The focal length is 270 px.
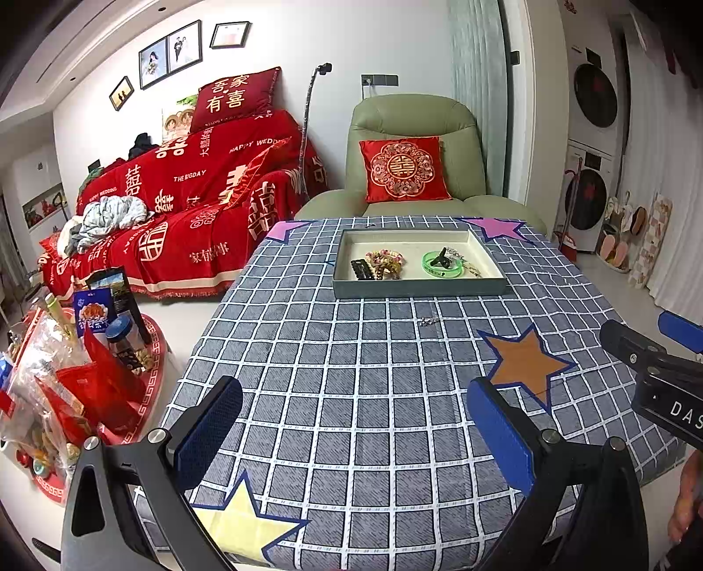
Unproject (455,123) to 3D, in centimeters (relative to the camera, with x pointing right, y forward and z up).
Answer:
(57.1, 122.0, 100.1)

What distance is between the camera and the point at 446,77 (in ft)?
4.549

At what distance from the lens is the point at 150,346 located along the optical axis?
2.100 feet

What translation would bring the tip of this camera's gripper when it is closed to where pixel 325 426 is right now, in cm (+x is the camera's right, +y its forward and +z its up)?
(-3.0, 13.4, -9.8)

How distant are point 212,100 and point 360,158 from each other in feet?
3.914

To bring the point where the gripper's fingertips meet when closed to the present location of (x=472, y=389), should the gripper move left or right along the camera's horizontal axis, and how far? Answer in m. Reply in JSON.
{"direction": "right", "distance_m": 0.051}

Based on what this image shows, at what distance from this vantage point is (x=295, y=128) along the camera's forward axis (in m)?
1.502

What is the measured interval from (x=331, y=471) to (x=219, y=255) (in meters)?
1.252

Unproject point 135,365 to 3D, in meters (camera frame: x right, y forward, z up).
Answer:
(-0.586, 0.535, -0.174)

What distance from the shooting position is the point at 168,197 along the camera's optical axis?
1539 mm

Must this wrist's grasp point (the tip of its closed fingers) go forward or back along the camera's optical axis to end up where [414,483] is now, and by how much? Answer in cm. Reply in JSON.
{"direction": "forward", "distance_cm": 7.6}

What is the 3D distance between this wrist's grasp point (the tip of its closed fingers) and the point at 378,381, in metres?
0.191

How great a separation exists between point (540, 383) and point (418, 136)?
1.406m

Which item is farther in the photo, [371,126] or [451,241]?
[371,126]

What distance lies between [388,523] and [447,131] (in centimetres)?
163.1

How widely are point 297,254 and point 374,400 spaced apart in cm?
38.8

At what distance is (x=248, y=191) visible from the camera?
1160 mm

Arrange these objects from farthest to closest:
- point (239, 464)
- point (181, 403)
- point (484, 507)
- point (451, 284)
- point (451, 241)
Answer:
point (451, 241) > point (451, 284) > point (181, 403) > point (239, 464) > point (484, 507)

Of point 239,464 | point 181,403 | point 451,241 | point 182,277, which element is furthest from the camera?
point 182,277

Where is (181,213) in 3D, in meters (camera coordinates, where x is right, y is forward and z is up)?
(-1.050, 1.343, 0.527)

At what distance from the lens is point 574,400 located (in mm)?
241

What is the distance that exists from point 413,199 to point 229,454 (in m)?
1.212

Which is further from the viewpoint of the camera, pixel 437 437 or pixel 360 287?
pixel 360 287

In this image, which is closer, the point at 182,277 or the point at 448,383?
the point at 448,383

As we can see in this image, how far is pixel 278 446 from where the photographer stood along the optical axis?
245mm

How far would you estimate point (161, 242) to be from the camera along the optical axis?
117.8cm

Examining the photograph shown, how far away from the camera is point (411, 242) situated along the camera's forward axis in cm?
58.6
